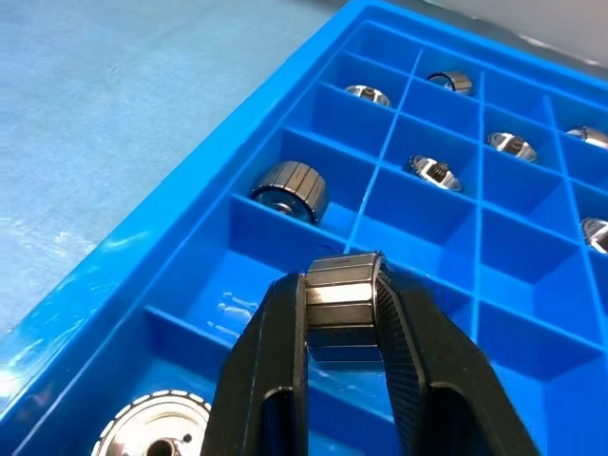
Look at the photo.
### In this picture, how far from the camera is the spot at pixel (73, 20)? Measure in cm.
Roughly 31.2 centimeters

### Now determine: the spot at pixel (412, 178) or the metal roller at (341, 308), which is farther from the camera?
The spot at pixel (412, 178)

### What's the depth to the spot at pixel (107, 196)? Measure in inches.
Roughly 7.9 inches

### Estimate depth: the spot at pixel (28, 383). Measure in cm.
Roughly 8.0 centimeters

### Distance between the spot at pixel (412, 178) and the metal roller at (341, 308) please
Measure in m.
Roughly 0.111 meters

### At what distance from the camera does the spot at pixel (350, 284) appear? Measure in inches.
Roughly 3.8 inches

